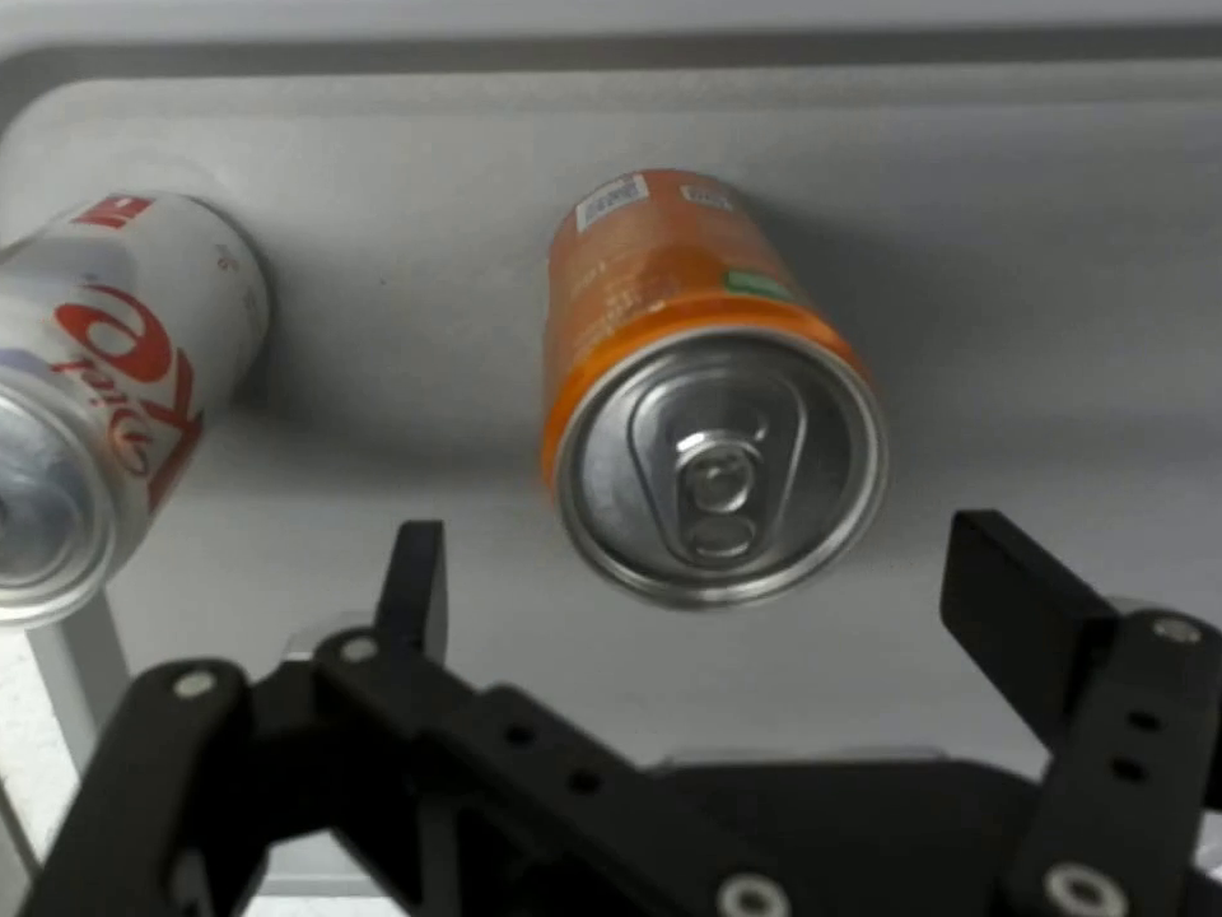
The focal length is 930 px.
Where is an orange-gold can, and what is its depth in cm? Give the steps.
Pixel: (713, 443)
Opposite edges: (542, 463), (827, 320)
Apparent size = √((827 - 542)² + (463 - 320)²) = 319 px
Actual size ≈ 5.0 cm
Distance = focal length × actual size / apparent size = 930 × 5.0 / 319 = 14.6 cm
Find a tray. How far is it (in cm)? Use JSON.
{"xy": [1036, 186], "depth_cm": 22.9}
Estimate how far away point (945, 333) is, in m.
0.248
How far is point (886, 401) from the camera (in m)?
0.258
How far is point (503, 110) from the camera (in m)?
0.222
